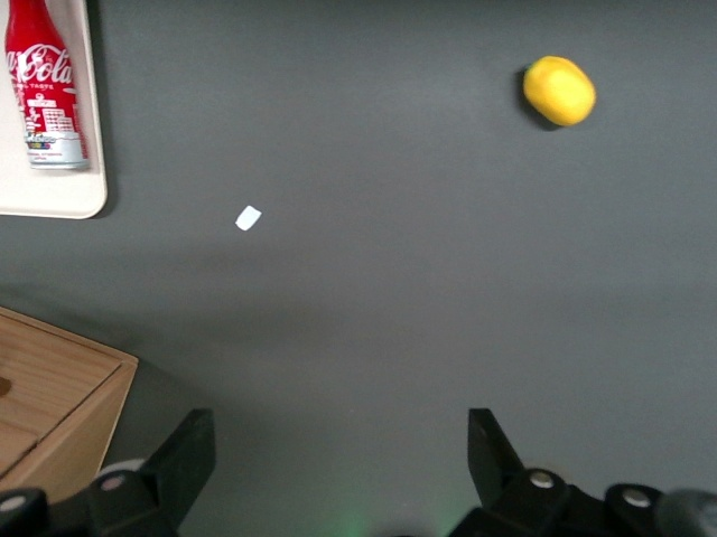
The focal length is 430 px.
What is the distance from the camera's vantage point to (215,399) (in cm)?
57.5

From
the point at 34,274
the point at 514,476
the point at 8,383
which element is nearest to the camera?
the point at 514,476

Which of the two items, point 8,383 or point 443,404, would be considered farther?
point 443,404

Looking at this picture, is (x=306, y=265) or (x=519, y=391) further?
(x=519, y=391)

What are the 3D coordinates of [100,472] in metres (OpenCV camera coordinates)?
(-0.367, 0.285, 0.596)

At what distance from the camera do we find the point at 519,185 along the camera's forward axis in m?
0.507

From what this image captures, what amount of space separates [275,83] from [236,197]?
13.3 cm

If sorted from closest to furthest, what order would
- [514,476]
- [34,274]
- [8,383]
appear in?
[514,476]
[8,383]
[34,274]

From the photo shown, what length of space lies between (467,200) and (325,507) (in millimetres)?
486

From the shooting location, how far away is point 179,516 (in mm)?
116

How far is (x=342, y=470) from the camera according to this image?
61.7 centimetres

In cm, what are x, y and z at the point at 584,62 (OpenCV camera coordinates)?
(24.3, -22.8, 47.1)

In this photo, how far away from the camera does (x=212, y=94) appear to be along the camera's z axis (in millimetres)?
466

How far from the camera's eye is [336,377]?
0.573m

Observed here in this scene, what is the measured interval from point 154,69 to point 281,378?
393mm

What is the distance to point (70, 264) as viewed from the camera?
51.4cm

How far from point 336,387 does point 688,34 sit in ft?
1.903

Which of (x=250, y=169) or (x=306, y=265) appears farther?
(x=306, y=265)

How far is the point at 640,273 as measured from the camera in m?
0.546

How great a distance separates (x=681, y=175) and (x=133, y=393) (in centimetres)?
74.1

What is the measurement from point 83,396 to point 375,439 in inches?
14.29

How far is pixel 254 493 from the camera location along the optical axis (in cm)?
62.3

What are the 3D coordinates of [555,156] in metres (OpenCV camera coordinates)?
(0.222, -0.132, 0.499)
